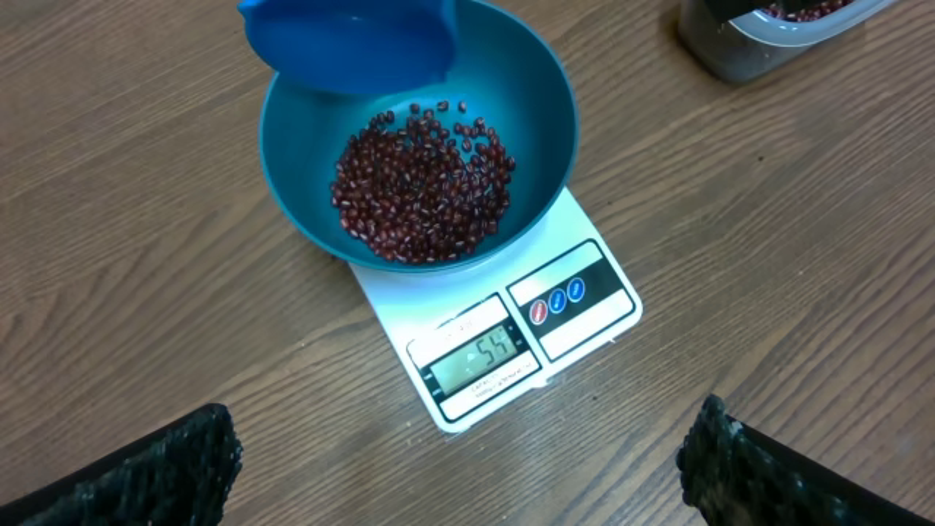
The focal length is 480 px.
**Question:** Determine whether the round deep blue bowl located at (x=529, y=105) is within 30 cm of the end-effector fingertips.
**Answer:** Yes

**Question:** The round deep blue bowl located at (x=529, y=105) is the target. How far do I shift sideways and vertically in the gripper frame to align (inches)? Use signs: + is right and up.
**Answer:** [1.5, 1.2]

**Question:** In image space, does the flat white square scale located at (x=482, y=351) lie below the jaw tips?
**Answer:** No

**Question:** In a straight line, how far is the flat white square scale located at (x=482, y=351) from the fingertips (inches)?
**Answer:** 8.0

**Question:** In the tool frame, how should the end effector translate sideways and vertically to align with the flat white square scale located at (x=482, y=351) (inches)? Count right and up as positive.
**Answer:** [0.4, -4.2]

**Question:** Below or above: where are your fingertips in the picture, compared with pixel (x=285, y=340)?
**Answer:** Below

